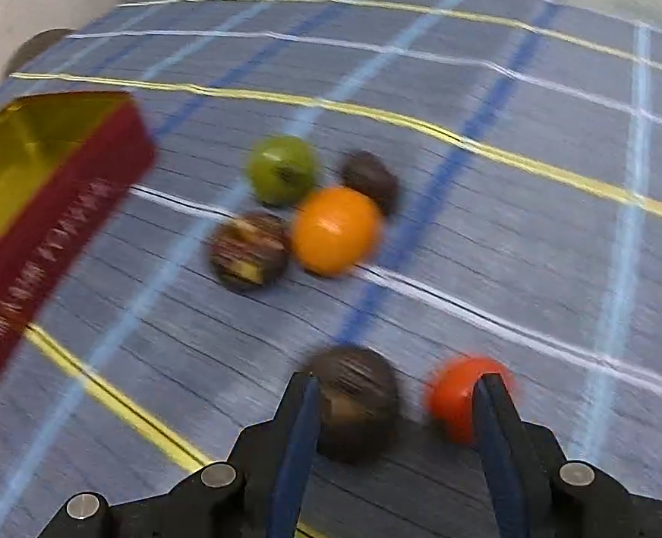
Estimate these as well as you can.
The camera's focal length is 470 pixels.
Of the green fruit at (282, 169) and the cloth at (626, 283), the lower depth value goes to the cloth.
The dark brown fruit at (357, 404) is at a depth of 145 millimetres.
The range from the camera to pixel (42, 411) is 184 millimetres.
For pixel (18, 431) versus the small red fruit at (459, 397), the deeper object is pixel (18, 431).
